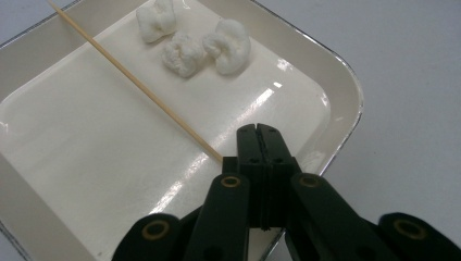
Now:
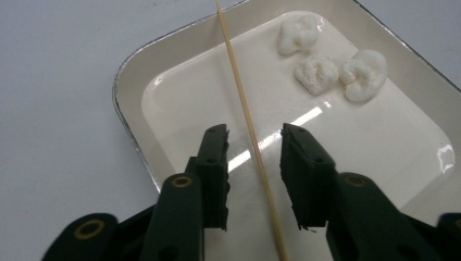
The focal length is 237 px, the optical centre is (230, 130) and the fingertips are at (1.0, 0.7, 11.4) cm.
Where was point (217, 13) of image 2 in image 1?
[58, 13]
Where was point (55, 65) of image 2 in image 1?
out of view
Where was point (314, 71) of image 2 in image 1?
[176, 53]
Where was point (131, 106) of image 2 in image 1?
out of view
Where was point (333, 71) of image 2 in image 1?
[193, 49]
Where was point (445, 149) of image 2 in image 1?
[321, 99]
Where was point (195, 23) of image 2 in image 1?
[32, 29]
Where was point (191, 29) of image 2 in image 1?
[33, 35]
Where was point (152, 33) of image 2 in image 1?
out of view
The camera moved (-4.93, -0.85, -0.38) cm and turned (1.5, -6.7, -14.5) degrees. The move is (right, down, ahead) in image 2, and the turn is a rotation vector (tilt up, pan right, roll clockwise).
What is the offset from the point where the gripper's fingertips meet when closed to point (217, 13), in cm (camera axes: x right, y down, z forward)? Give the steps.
In image 1: (58, 13)
Lens distortion: small
Without the rotation = (58, 13) rotated by (-1.5, 6.7, 14.5) degrees = (129, -5)
Disparity in x = 129 - 217 = -88 px
Pixels from centre = 129 - 230 = -101 px
Depth = (focal length · move right - pixels from centre · move ahead) / disparity = (237 · (-4.93) - (-101) · (-0.38)) / (-88) = (-1168.41 - 38.38) / (-88) = -1206.79 / (-88) = 13.7 cm
Right of the camera = (x - centre x) · depth / focal length = (217 - 230) · 13.7 / 237 = -0.8 cm
Down from the camera = (y - centre y) · depth / focal length = (13 - 130) · 13.7 / 237 = -6.8 cm
Offset = (right, down, depth) - fingertips = (-0.8, -6.8, 13.7) - (1.0, 0.7, 11.4) = (-1.8, -7.5, 2.3) cm
Between the fingers? no
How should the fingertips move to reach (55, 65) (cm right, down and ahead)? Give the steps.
In image 1: out of view, so can't triangulate
Estimated depth ≈ 14.1 cm
Right of the camera = (x - centre x) · depth / focal length = (55 - 230) · 14.1 / 237 = -10.4 cm
Down from the camera = (y - centre y) · depth / focal length = (65 - 130) · 14.1 / 237 = -3.9 cm
Offset = (right, down, depth) - fingertips = (-10.4, -3.9, 14.1) - (1.0, 0.7, 11.4) = (-11.4, -4.6, 2.7) cm
Between the fingers? no
